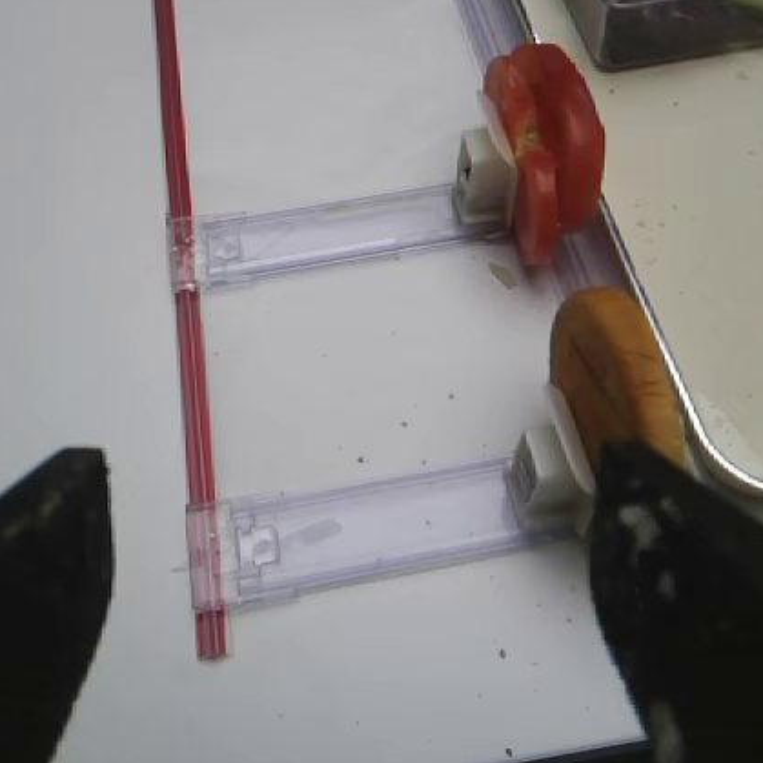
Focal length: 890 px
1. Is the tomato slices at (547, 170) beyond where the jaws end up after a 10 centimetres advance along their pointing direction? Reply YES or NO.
YES.
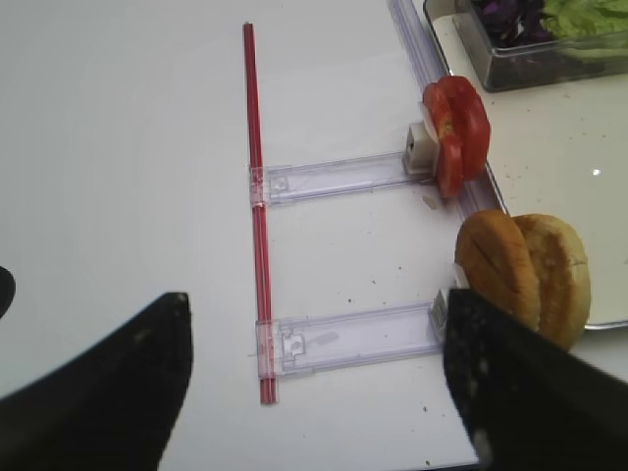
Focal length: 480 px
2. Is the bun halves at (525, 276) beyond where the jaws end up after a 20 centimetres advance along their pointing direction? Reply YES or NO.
NO.
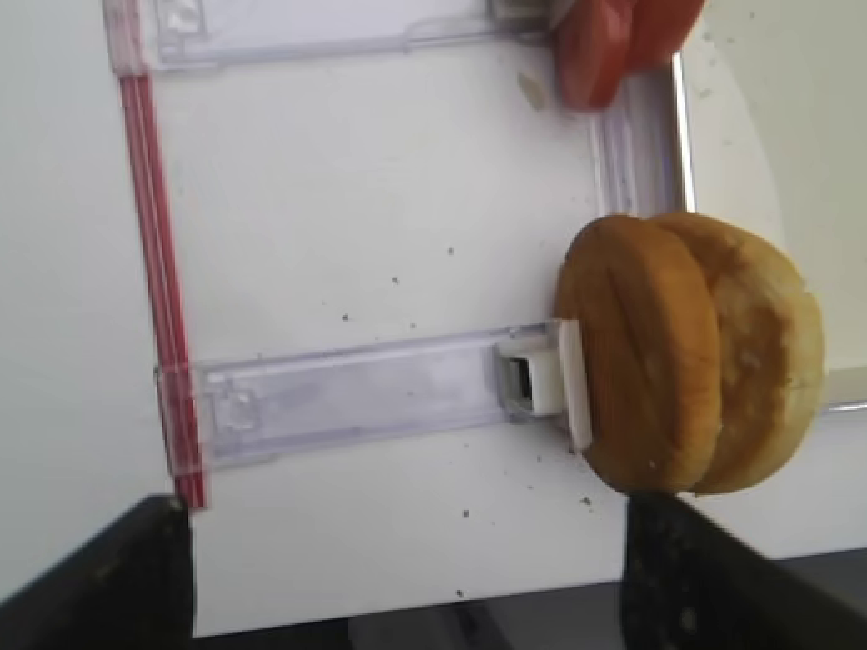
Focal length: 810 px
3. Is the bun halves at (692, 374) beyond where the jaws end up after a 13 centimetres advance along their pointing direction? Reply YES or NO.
NO.
